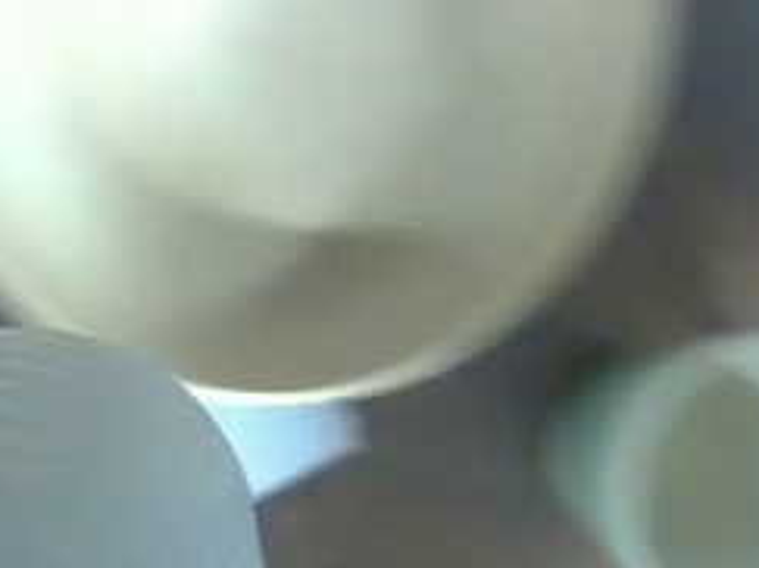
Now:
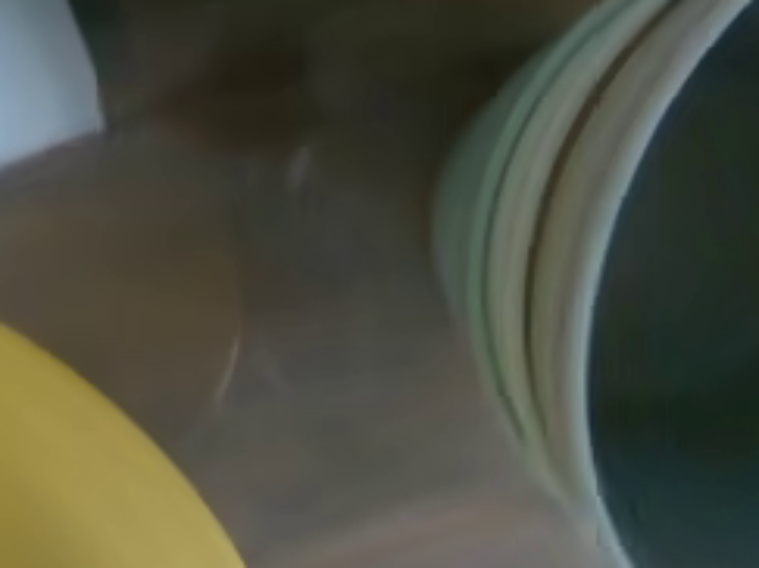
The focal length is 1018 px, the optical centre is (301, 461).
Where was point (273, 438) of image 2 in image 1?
out of view
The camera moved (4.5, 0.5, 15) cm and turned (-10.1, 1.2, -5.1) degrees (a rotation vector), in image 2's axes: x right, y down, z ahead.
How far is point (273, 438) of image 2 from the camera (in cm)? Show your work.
In image 1: out of view, so can't triangulate
Depth by eye ~ 22.0 cm
